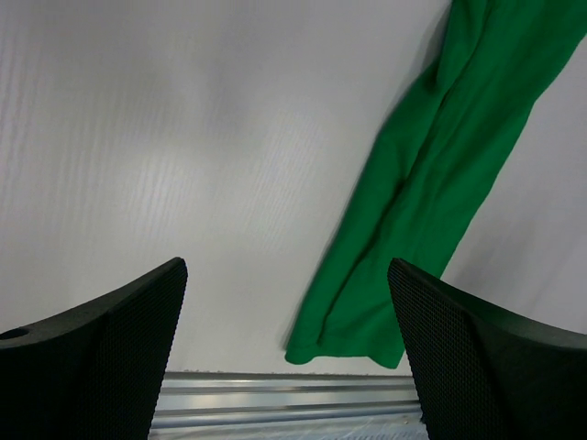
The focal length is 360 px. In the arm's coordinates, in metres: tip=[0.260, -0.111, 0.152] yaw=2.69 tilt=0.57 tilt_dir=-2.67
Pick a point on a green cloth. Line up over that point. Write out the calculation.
Green cloth: pixel (443, 147)
Spot straight below the gripper: (219, 172)
Error right in the picture ~ 0.194 m
Error up in the picture ~ 0.008 m
Picture right, in the arm's axes = (cos(yaw), sin(yaw)) = (cos(2.69), sin(2.69)) = (-0.900, 0.436)
Picture up, in the arm's axes = (-sin(yaw), cos(yaw)) = (-0.436, -0.900)
Move = error right * picture right + error up * picture up = 0.194 * (-0.900, 0.436) + 0.008 * (-0.436, -0.900) = (-0.178, 0.077) m
New position = tip + move = (0.260, -0.111) + (-0.178, 0.077) = (0.082, -0.034) m
Length of the move = sqrt((-0.178)**2 + 0.077**2) = 0.194 m
Lined up before moving (within 0.02 m)? 0.194 >= 0.02, so no
